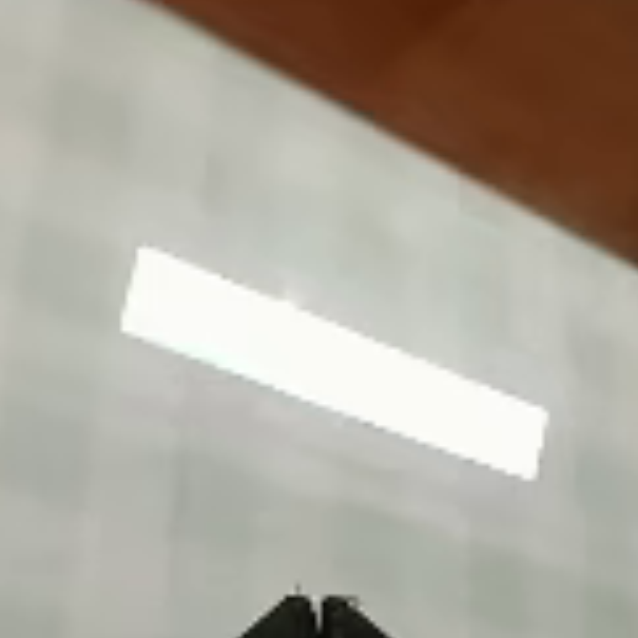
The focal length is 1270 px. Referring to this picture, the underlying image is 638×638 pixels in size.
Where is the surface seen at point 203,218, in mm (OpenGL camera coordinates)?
(-53, 45, -584)

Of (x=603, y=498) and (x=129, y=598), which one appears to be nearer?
(x=129, y=598)

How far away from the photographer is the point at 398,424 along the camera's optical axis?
59.6 cm

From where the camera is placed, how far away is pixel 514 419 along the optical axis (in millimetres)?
646

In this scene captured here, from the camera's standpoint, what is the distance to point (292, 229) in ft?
2.019

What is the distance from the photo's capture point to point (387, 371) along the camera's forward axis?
0.608 m

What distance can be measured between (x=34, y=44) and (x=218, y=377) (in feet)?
0.550

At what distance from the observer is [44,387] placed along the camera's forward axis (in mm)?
493

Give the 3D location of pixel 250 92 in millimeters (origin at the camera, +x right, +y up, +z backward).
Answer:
(-34, 112, -642)

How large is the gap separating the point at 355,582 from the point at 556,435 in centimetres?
17.0

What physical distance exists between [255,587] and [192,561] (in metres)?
0.030

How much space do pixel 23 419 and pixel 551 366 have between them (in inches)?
12.24

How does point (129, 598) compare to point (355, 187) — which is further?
point (355, 187)

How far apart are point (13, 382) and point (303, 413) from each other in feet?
0.452

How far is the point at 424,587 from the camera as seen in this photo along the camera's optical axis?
56.1 centimetres

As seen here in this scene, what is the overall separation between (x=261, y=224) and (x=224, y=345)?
0.246 ft

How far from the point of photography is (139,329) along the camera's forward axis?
0.533 m

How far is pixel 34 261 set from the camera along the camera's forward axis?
1.698 feet

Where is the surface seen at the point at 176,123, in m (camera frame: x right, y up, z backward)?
(-0.066, 0.090, -0.601)

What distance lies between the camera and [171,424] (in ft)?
1.708
